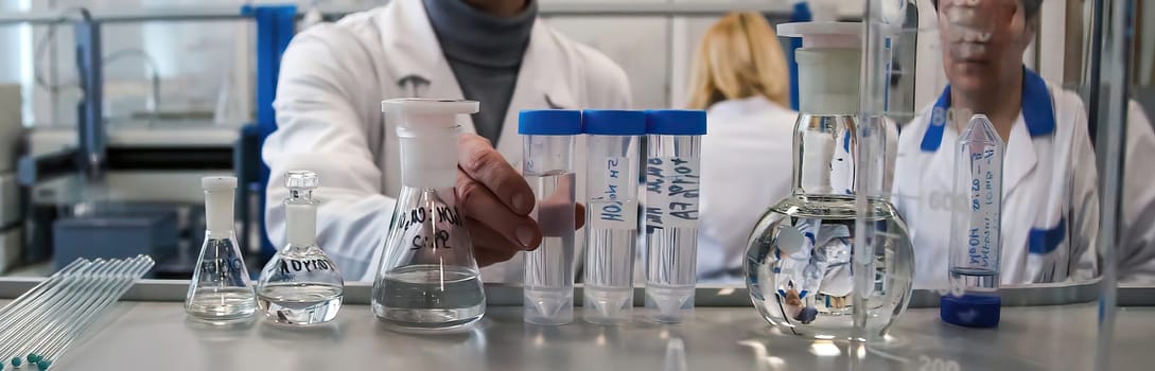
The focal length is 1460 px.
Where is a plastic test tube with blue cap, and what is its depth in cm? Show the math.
Position in the image: (549, 212)
Endpoints: (549, 110), (549, 322)
Apparent size = 322 - 110 = 212 px
Physical size: about 11.7 cm
Distance = focal length * physical size / apparent size = 1460 * 11.7 / 212 = 80.6 cm
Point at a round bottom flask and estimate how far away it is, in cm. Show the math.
Position in the image: (825, 266)
Endpoints: (747, 261), (912, 271)
Apparent size = sqrt((912 - 747)^2 + (271 - 261)^2) = 165 px
Physical size: about 8.6 cm
Distance = focal length * physical size / apparent size = 1460 * 8.6 / 165 = 76.1 cm
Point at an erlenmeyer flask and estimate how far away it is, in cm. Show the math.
Position in the image: (429, 227)
Endpoints: (426, 100), (429, 329)
Apparent size = sqrt((429 - 426)^2 + (329 - 100)^2) = 229 px
Physical size: about 12.4 cm
Distance = focal length * physical size / apparent size = 1460 * 12.4 / 229 = 79.1 cm
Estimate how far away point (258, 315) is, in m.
0.819
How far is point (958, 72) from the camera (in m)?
0.743
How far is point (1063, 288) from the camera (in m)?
0.783
